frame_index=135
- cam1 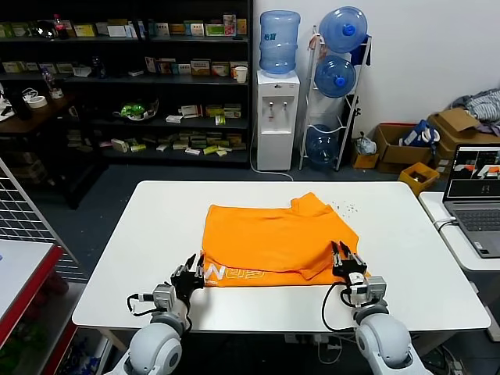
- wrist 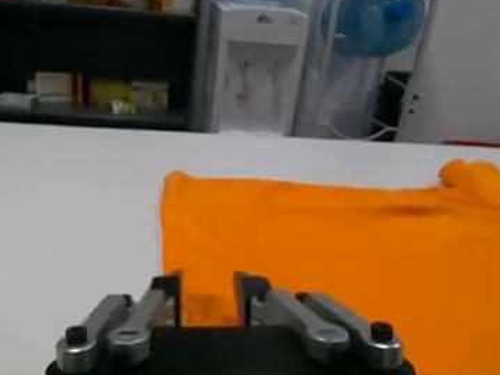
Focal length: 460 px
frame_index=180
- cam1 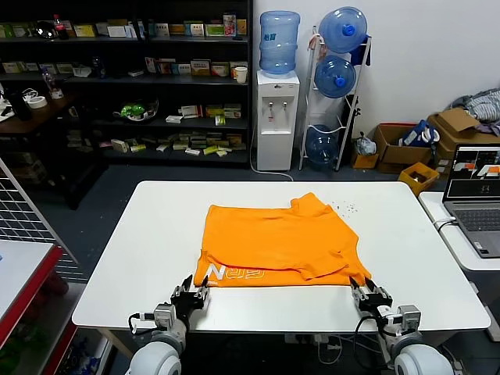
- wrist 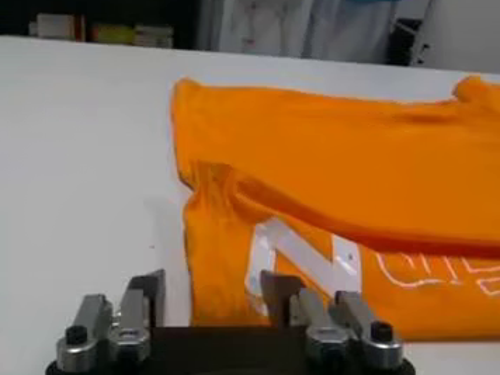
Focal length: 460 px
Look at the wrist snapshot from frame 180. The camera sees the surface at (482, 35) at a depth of 83.0 inches.
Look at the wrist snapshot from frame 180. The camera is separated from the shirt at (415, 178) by 14.7 inches.
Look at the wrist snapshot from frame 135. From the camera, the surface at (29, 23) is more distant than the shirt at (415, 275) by 51.4 inches.
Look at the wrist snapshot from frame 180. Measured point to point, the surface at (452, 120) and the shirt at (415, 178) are 6.4 inches apart.
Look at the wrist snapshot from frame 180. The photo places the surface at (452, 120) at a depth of 19.7 inches.
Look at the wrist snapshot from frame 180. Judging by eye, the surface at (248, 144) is 15.1 inches from the camera.
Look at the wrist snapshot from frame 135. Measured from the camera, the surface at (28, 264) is 13.1 inches away.
